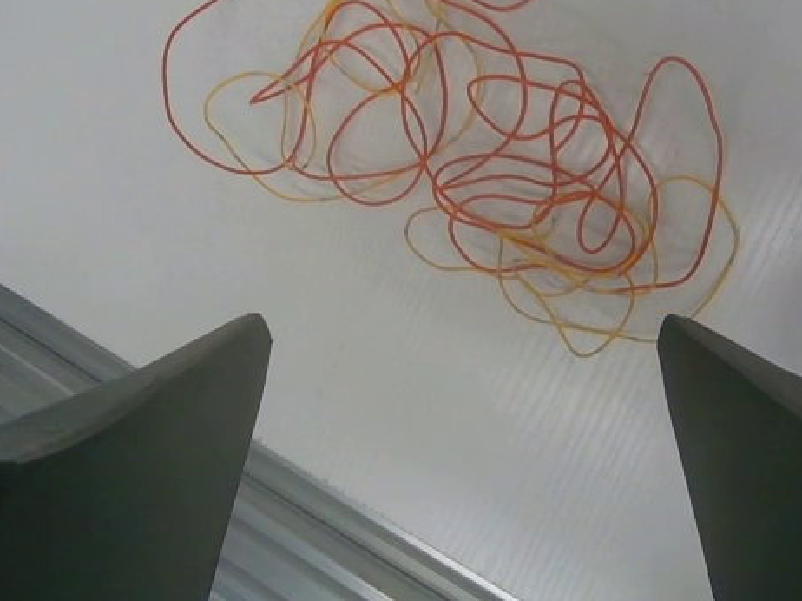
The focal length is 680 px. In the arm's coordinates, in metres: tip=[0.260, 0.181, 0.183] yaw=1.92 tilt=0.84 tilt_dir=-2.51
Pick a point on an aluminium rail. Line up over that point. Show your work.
Aluminium rail: pixel (80, 341)
Spot straight below the gripper: (582, 253)
Offset right in the image ~ -0.310 m
Offset up in the image ~ -0.064 m
Image right, in the arm's axes = (cos(yaw), sin(yaw)) = (cos(1.92), sin(1.92)) = (-0.342, 0.940)
Image up, in the arm's axes = (-sin(yaw), cos(yaw)) = (-0.940, -0.342)
Move = offset right * image right + offset up * image up = -0.310 * (-0.342, 0.940) + (-0.064) * (-0.940, -0.342) = (0.166, -0.270) m
Target = tip + move = (0.260, 0.181) + (0.166, -0.270) = (0.426, -0.089) m
Distance to move = sqrt(0.166**2 + (-0.270)**2) = 0.317 m
Lined up before the move (within 0.02 m)? 0.317 >= 0.02, so no
